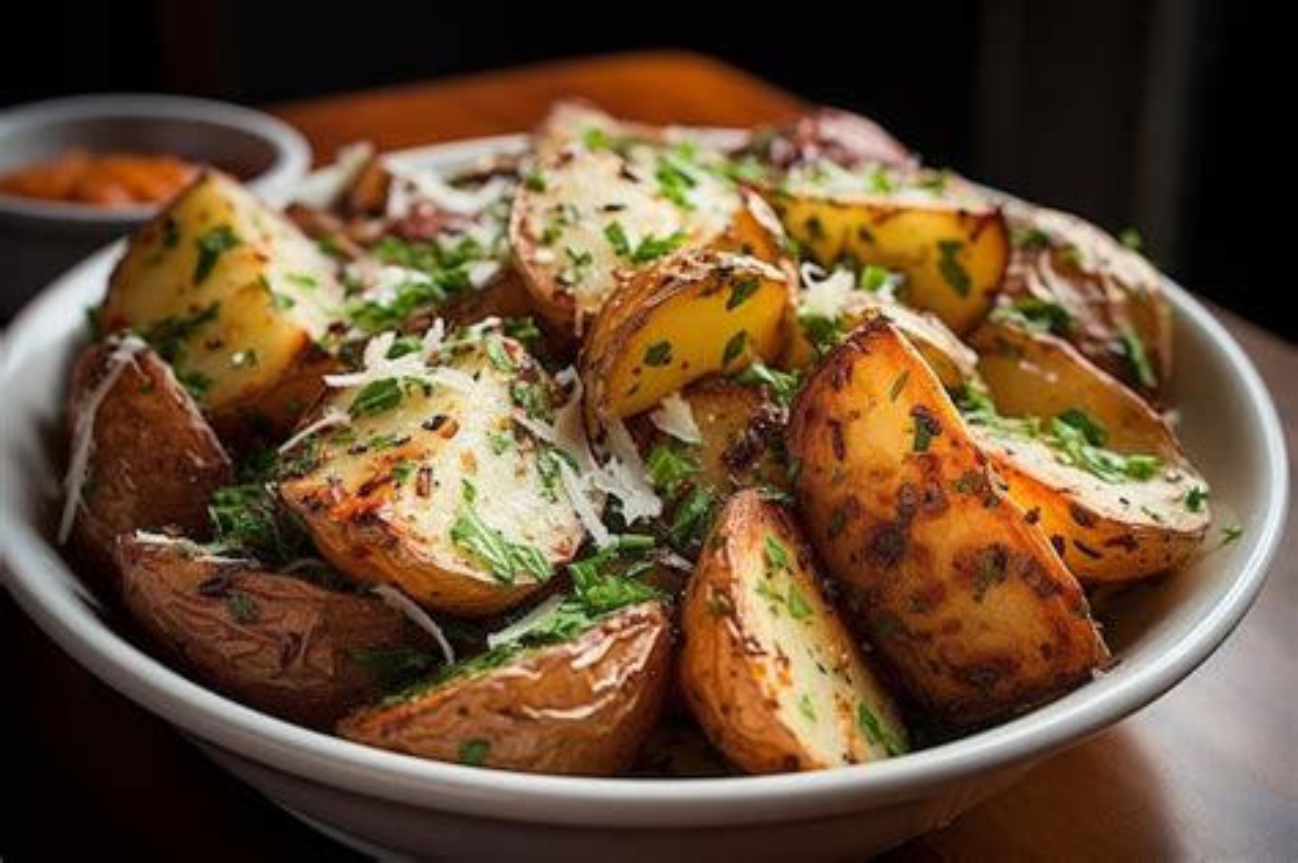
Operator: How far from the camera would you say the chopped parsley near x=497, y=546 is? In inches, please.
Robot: 19.4 in
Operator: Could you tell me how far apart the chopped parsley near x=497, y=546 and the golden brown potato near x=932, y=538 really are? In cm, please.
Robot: 7.1 cm
